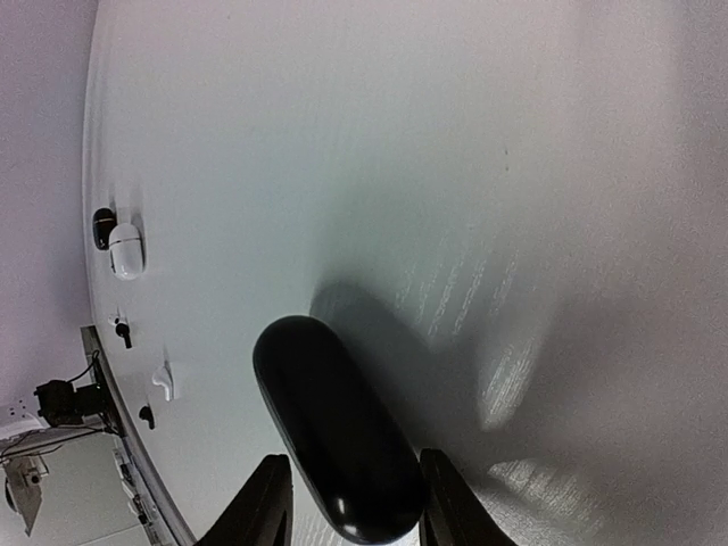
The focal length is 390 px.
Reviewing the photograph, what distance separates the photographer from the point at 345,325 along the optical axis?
0.371 ft

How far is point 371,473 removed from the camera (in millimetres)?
77

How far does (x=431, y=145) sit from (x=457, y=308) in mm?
37

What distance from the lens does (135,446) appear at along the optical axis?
54.3 centimetres

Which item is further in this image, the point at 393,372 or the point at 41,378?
the point at 41,378

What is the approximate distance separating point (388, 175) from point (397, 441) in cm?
6.3

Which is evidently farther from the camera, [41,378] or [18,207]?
[41,378]

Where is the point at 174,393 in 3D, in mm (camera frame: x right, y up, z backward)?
(-142, -93, -274)

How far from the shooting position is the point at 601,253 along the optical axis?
6.0 cm

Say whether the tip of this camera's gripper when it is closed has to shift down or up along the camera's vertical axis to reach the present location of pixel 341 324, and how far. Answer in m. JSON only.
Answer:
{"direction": "up", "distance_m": 0.037}

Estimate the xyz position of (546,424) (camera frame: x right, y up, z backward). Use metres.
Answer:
(0.040, -0.032, -0.072)

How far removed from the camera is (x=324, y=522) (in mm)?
143

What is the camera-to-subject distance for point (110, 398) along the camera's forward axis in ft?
2.082

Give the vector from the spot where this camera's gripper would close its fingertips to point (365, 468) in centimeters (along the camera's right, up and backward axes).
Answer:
(0.3, 1.0, 1.6)

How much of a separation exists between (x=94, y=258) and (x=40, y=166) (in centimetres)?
25.7

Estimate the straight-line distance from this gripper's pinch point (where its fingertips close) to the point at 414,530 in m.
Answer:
0.033

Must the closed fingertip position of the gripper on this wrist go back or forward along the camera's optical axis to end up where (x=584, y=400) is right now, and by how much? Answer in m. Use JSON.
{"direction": "back", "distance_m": 0.028}

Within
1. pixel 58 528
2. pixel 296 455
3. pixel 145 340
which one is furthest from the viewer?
pixel 58 528

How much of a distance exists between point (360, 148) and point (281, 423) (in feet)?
0.240

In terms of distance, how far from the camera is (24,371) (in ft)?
2.207

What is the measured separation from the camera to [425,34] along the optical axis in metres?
0.078

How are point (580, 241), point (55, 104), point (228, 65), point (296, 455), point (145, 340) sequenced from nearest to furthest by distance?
1. point (580, 241)
2. point (296, 455)
3. point (228, 65)
4. point (145, 340)
5. point (55, 104)

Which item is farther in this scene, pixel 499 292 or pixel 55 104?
pixel 55 104

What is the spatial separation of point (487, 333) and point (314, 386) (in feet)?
0.138

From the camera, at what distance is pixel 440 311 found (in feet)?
0.290

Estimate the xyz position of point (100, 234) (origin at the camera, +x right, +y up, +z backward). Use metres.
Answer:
(-0.267, 0.041, -0.348)
